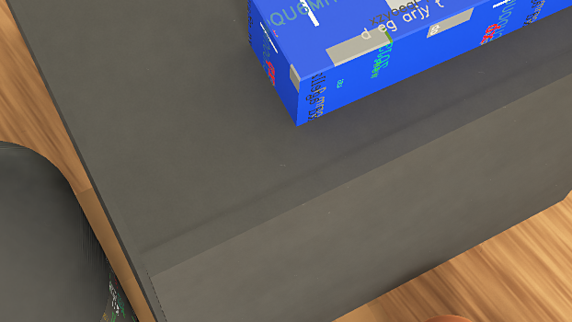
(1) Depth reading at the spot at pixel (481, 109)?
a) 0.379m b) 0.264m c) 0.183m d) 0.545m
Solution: a
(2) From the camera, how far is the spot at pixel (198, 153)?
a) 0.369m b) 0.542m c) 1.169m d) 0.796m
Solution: a
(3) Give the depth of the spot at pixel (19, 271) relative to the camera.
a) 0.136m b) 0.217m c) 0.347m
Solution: c
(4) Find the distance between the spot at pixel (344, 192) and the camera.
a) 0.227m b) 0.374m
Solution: b
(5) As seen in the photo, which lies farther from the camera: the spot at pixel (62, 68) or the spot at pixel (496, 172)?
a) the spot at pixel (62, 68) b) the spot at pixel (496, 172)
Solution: b
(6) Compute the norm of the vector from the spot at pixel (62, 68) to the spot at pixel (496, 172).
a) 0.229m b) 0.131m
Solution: a
